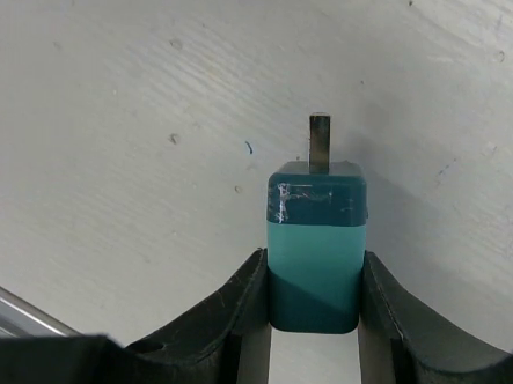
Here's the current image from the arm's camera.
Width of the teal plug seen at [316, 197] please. 0.027 m.
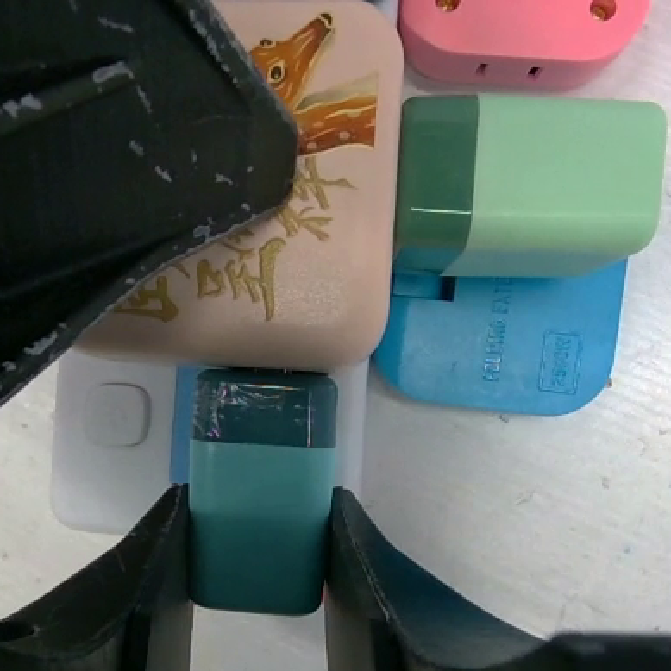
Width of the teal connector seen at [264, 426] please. 0.027 m.
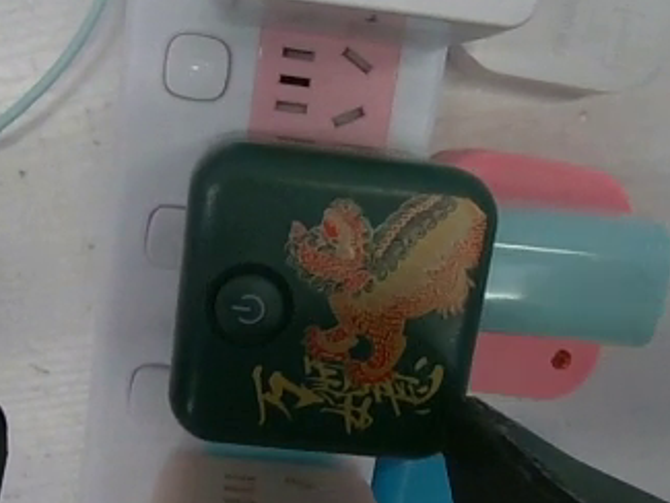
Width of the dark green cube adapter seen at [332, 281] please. 0.054 m.
